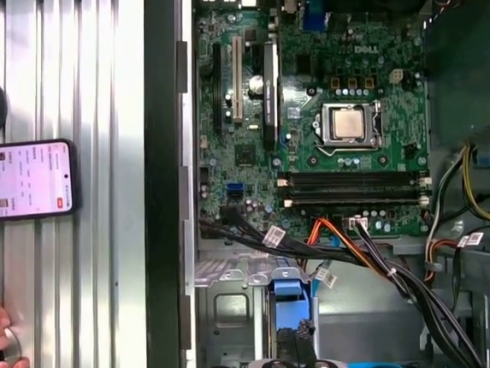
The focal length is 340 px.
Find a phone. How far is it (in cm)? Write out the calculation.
Location: (34, 178)
Edges: (35, 140), (41, 217)
Span in pixels = √((41 − 35)² + (217 − 140)²) = 77 px
Actual span ≈ 8.0 cm
Depth = focal length × actual span / span in pixels = 340 × 8.0 / 77 = 35.3 cm
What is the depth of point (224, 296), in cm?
36.4
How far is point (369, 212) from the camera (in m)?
0.35
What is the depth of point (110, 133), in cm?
36.6
